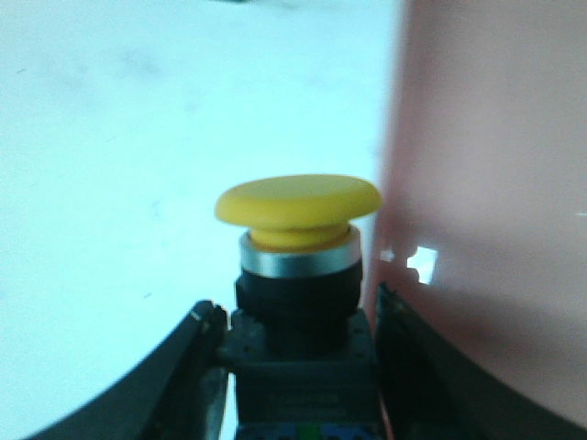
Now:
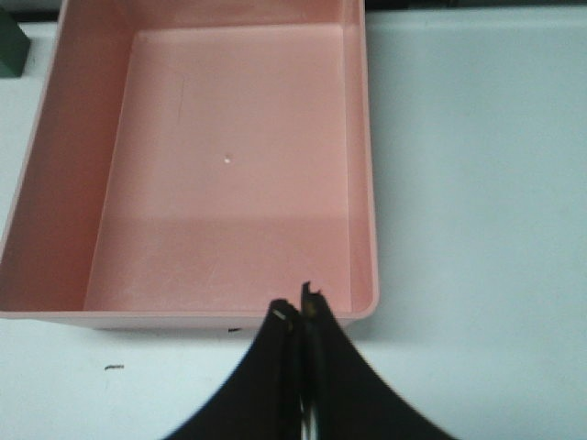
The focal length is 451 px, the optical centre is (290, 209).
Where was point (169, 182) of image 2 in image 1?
[489, 229]
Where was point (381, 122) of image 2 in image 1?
out of view
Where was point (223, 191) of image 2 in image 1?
[579, 266]
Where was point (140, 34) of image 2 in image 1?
out of view
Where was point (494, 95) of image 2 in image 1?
out of view
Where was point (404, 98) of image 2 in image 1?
out of view
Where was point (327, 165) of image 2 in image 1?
out of view
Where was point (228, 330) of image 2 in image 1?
out of view
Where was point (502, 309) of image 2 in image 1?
out of view
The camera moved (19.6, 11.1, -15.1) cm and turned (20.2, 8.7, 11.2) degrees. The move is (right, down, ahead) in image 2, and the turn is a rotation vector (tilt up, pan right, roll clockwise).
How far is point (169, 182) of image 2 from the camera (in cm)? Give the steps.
In image 1: (489, 229)
Lens distortion: small
Without the rotation = (489, 229) rotated by (-20.2, -8.7, -11.2) degrees = (437, 357)
Disparity in x = 437 - 169 = 268 px
Pixels from centre = 437 - 290 = 147 px
Depth = (focal length × move right - pixels from centre × move ahead) / disparity = (451 × 19.6 - 147 × (-15.1)) / 268 = (8839.6 - (-2219.7)) / 268 = 11059.3 / 268 = 41.3 cm
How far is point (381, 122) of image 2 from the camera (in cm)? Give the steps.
In image 1: out of view, so can't triangulate
Depth ≈ 42.8 cm
